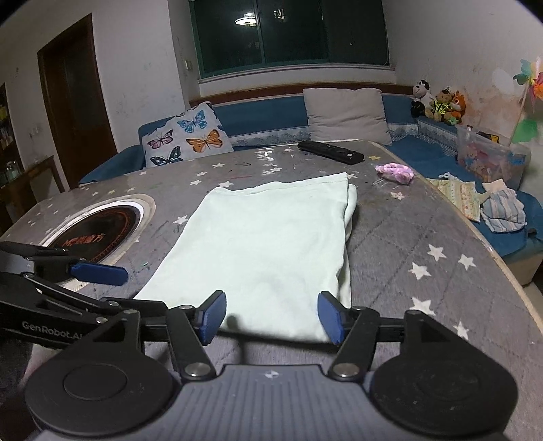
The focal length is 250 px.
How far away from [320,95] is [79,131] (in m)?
2.360

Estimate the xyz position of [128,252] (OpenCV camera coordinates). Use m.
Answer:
(-0.188, 0.024, 0.294)

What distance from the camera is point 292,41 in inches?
81.47

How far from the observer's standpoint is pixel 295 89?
6.349 ft

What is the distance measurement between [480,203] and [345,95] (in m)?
1.219

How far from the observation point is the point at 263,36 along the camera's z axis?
80.28 inches

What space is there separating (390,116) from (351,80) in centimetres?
82.9

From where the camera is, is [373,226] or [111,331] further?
[373,226]

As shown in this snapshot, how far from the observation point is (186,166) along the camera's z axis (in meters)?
0.568

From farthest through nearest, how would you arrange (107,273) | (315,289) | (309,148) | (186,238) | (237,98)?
1. (237,98)
2. (309,148)
3. (186,238)
4. (107,273)
5. (315,289)

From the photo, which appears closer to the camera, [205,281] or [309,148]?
[205,281]

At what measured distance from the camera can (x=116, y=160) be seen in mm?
1526

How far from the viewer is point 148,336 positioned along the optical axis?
0.276ft

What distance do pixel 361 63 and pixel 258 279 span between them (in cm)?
287.5

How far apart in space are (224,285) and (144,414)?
0.167 metres

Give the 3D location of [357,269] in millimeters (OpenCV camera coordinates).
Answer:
(79, 33, 221)

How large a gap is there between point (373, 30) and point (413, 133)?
1.442 m

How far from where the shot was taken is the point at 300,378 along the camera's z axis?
0.053 m

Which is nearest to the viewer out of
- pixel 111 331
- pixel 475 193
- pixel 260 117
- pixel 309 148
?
pixel 111 331

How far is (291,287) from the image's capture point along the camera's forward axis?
18.2 centimetres

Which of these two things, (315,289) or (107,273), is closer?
(315,289)

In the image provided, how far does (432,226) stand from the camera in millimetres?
257

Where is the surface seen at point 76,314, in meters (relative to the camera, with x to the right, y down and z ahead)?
(-0.101, 0.042, 0.096)
